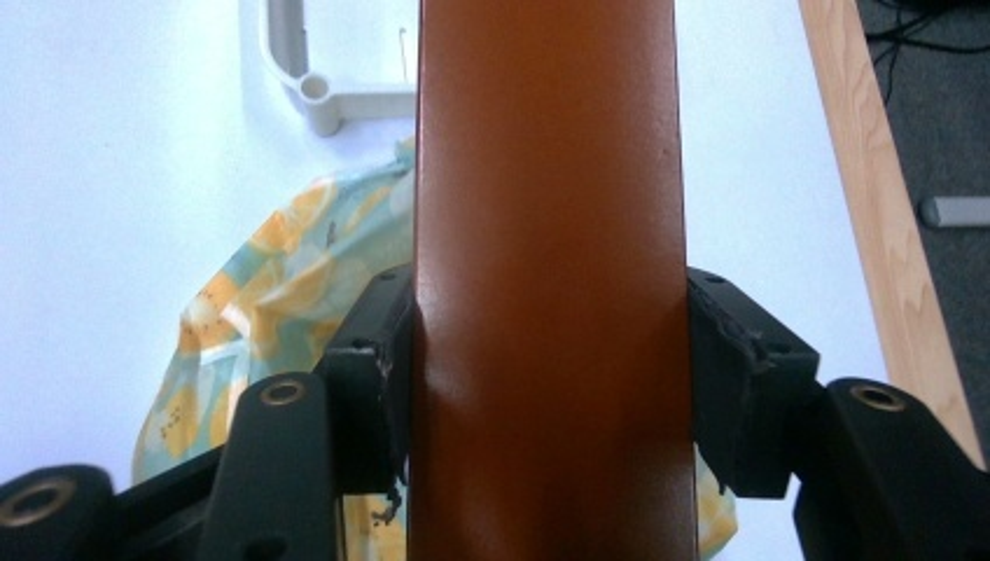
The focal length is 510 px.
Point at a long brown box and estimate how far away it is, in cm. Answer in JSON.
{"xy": [554, 461], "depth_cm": 7.5}
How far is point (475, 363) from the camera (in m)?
0.077
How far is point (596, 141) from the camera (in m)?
0.081
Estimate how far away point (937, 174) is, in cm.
119.7
